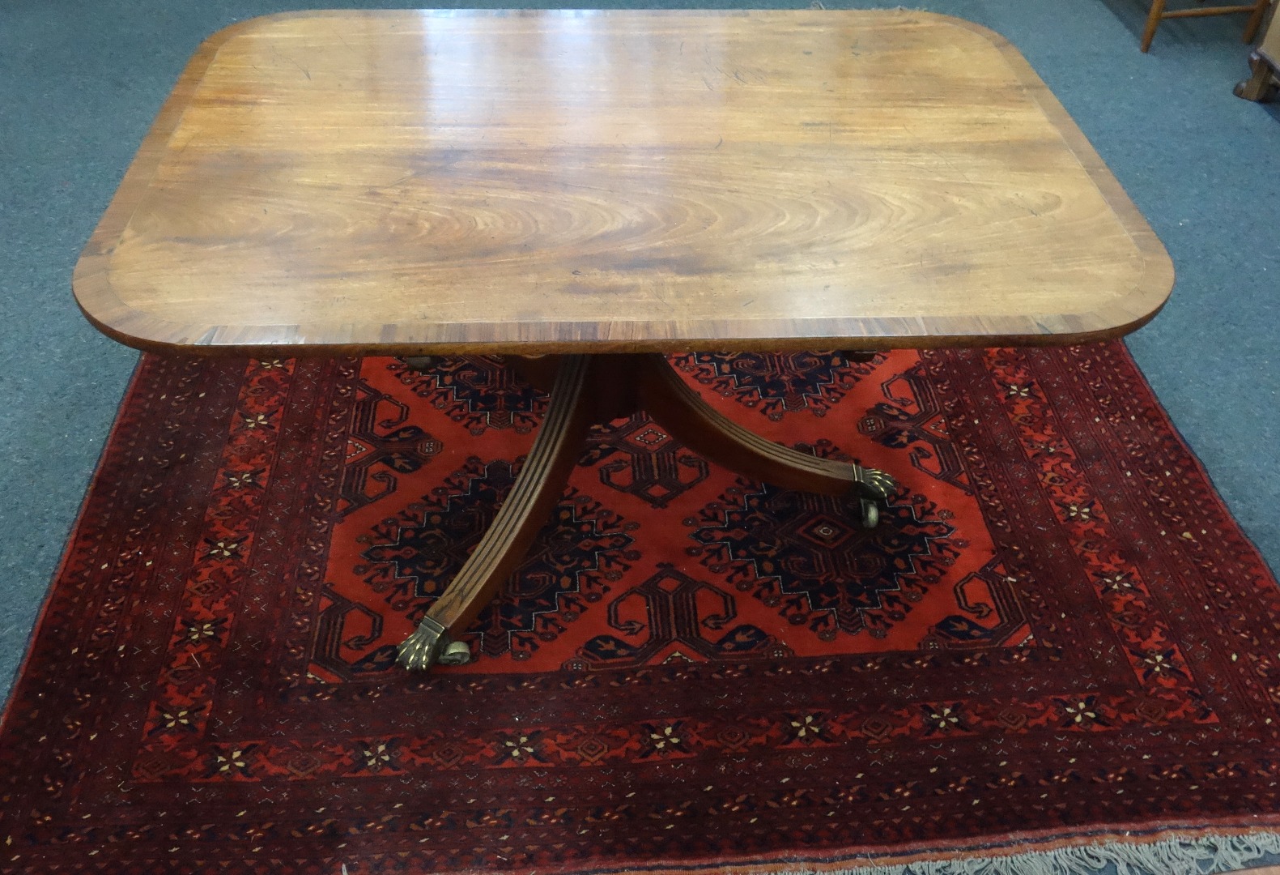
Question: Give me a length estimate for the wooden furniture piece near (612, 218). Measure in meters. Number only.
Answer: 1.37

Question: What distance is the table pedestal from the camera at in meters? Number only.
Answer: 2.01

Question: the depth at the wooden furniture piece near (612, 218) in meters? Number only.
Answer: 1.65

